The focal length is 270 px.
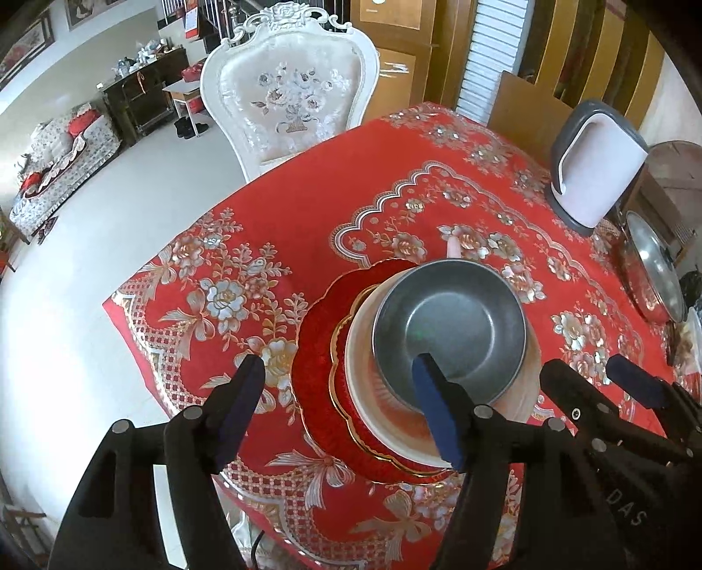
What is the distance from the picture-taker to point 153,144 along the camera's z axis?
1.955 m

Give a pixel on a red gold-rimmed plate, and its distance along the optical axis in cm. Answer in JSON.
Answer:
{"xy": [320, 351], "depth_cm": 20.9}

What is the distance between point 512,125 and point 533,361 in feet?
3.257

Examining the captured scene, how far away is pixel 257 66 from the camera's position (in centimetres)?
50.3

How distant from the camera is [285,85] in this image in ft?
1.888

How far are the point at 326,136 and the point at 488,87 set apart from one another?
2.247ft

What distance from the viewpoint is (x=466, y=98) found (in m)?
0.809

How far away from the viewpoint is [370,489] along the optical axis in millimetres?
197

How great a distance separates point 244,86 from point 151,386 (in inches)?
27.78

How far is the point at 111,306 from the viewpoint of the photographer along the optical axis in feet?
0.970

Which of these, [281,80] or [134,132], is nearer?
[281,80]

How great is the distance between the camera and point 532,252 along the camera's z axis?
0.329m

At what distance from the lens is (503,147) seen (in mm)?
483

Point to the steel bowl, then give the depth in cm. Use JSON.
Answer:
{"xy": [448, 329], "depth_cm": 19.0}

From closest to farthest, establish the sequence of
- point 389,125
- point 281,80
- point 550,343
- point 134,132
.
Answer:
point 550,343, point 389,125, point 281,80, point 134,132

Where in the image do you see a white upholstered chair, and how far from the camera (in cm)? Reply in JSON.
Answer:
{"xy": [285, 97], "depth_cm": 60.5}

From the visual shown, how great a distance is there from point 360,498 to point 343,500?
0.052 ft

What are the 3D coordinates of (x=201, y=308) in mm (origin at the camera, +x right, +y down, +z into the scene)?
(-158, 24, 286)

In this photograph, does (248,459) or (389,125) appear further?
(389,125)

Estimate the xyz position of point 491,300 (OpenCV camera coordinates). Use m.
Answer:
(0.108, 0.009, 0.169)
